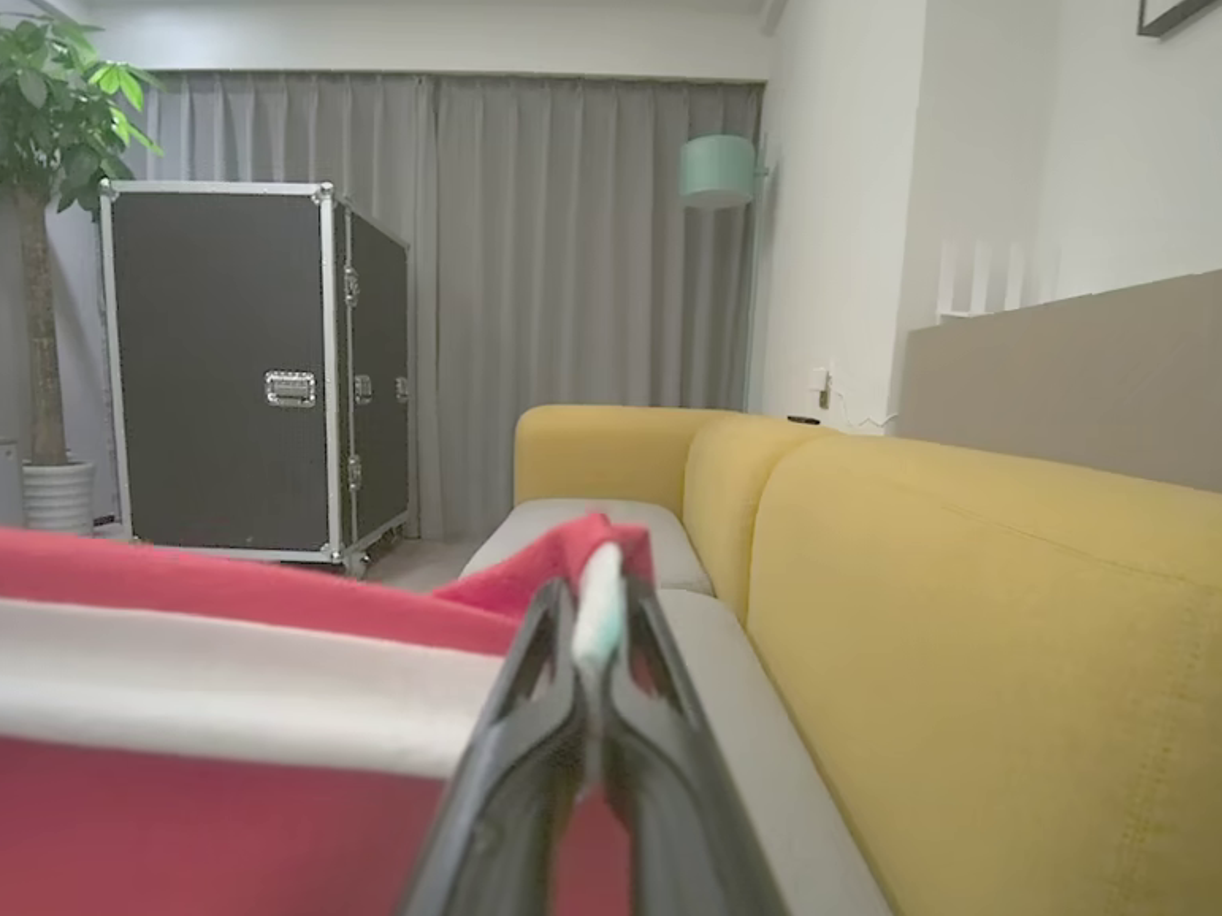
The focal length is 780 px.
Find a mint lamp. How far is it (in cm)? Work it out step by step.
Location: (720, 167)
Edge pixels: (678, 170), (759, 174)
Apparent size = sqrt((759 - 678)^2 + (174 - 170)^2) = 81 px
Real size ≈ 29.4 cm
Distance = focal length * real size / apparent size = 780 * 29.4 / 81 = 283.1 cm
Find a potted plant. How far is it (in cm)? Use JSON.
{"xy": [22, 113], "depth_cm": 261.0}
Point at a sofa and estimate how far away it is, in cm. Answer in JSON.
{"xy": [1156, 666], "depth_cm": 43.6}
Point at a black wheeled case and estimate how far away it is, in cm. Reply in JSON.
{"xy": [252, 366], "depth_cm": 242.0}
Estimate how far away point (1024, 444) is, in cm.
113.4
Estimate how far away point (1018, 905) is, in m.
0.50
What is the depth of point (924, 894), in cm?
62.3
